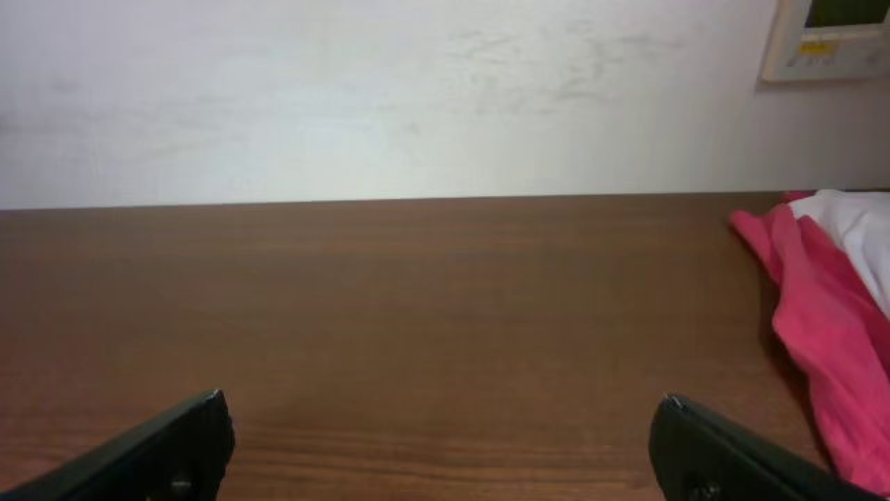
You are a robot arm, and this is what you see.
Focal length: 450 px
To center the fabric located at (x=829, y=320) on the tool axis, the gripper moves 12 inches right and 5 inches down.
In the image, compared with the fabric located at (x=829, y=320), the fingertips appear lower.
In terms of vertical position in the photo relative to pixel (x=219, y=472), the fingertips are further up.
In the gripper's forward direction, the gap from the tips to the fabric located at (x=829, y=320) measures 9 inches.
